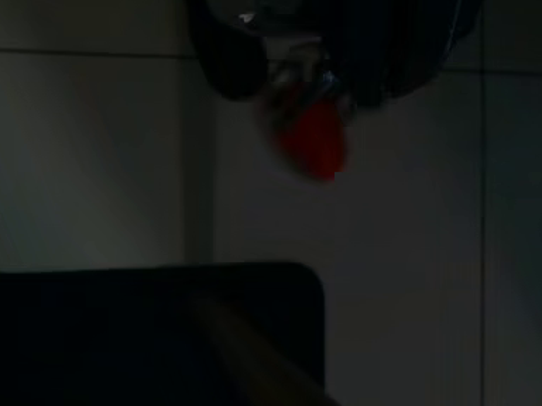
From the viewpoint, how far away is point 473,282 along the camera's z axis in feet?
2.264

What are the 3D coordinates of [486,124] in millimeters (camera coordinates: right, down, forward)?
(270, -98, 678)

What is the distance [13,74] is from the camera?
23.04 inches

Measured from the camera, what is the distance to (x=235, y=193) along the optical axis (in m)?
0.628

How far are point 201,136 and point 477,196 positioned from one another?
1.135 ft

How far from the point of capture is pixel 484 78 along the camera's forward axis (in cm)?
67.6

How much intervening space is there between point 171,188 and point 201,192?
1.24 inches

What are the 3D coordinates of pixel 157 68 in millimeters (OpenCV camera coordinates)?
(-120, -144, 601)

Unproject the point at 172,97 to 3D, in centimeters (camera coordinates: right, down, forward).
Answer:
(-10.4, -11.3, 60.7)

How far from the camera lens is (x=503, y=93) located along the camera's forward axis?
684 mm

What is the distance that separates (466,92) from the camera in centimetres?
66.9

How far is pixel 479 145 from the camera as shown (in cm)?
67.7

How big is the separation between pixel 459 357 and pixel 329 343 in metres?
0.171

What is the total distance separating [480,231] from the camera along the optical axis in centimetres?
68.6

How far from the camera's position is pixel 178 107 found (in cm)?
60.9

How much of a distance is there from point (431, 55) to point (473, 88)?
639mm
